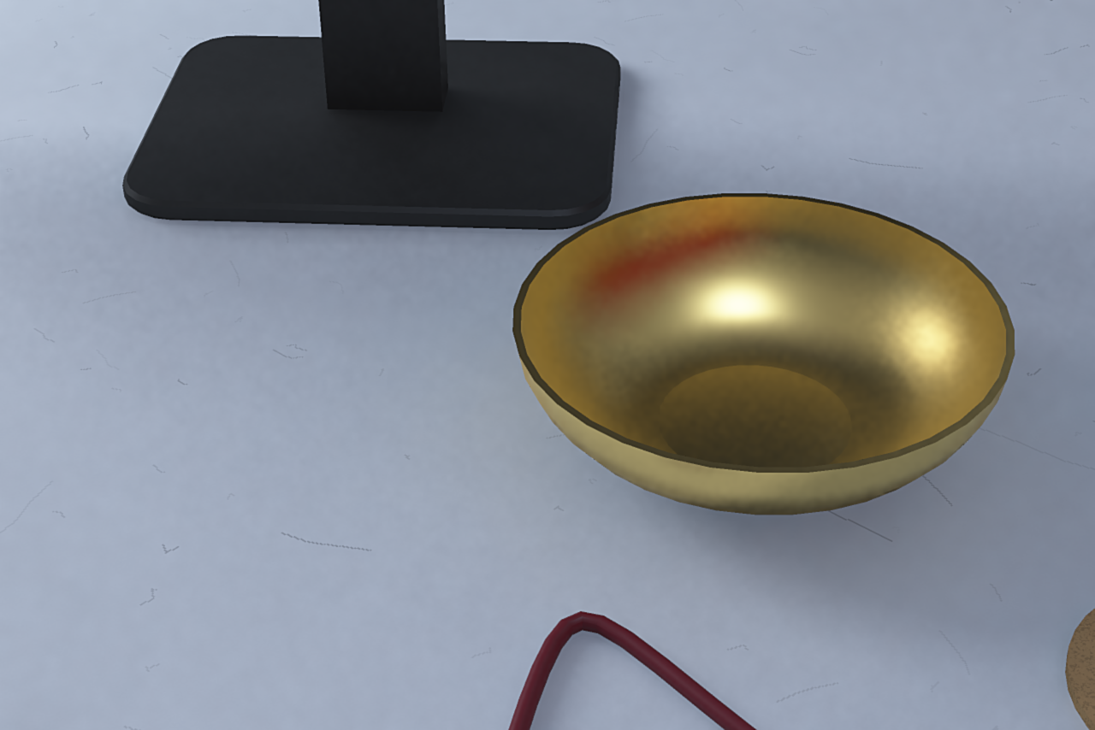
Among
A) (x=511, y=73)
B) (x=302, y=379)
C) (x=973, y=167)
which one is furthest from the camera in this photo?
(x=511, y=73)

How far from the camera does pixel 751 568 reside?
67.2cm

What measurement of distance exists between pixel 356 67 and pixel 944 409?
0.345 metres

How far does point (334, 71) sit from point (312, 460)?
0.260 m

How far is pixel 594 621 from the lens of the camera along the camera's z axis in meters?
0.642

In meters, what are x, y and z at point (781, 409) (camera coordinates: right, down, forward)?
(0.089, 0.017, 0.740)

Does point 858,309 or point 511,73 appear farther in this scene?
point 511,73

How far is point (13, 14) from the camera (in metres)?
1.041

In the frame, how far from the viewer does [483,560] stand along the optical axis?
677 mm

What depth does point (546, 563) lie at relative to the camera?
2.214ft

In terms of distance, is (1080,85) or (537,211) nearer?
(537,211)

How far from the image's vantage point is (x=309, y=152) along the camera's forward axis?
0.894 m

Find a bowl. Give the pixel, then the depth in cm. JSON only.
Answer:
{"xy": [762, 350], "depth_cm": 77.0}

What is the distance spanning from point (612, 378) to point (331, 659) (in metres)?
0.173

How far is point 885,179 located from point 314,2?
340mm

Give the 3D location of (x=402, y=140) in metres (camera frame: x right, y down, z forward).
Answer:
(-0.067, -0.104, 0.903)

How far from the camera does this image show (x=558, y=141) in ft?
2.955

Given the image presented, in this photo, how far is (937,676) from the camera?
24.72 inches
